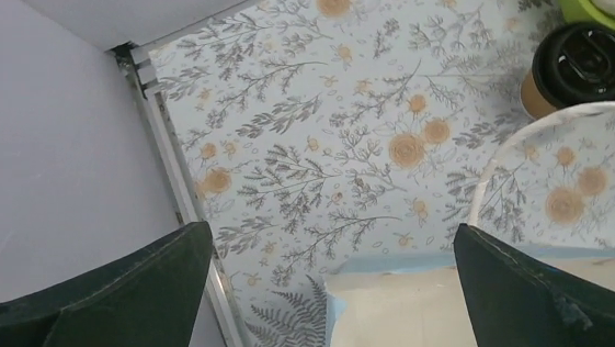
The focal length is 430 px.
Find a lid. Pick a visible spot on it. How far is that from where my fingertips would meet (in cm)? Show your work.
Where the fingertips would meet: pixel (332, 234), depth ≈ 14.9 cm
Lid: pixel (582, 62), depth ≈ 38.3 cm
Forward = object depth − fingertip depth = 38.3 − 14.9 = 23.4 cm
Right of the fingertips ≈ 22.3 cm
Down from the fingertips ≈ -12.6 cm
Straight-line distance = √(forward² + right² + down²) = √(23.4² + 22.3² + (-12.6)²) = 34.7 cm
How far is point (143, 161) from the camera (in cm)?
52.0
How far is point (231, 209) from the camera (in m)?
0.50
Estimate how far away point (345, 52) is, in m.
0.51
